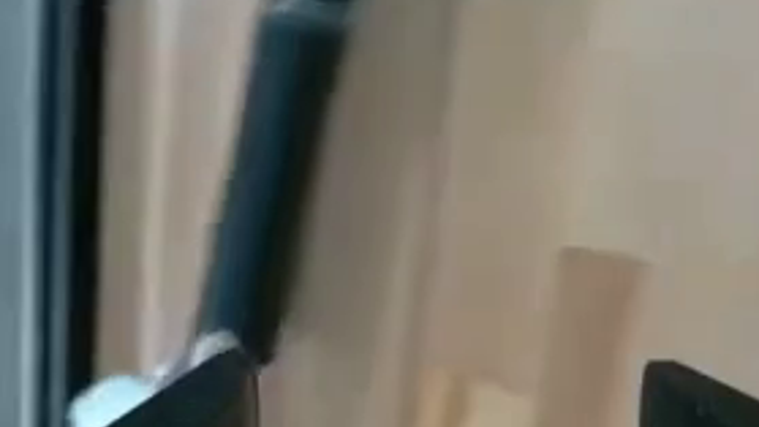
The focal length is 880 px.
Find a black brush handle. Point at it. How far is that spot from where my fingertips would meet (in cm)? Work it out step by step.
Where the fingertips would meet: pixel (459, 393), depth ≈ 11.0 cm
Black brush handle: pixel (306, 6), depth ≈ 29.3 cm
Ahead = object depth − fingertip depth = 29.3 − 11.0 = 18.3 cm
Right of the fingertips ≈ -3.4 cm
Down from the fingertips ≈ -9.6 cm
Distance = √(ahead² + right² + down²) = √(18.3² + (-3.4)² + (-9.6)²) = 20.9 cm
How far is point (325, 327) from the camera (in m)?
0.337
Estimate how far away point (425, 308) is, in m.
0.318
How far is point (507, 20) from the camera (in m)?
0.289
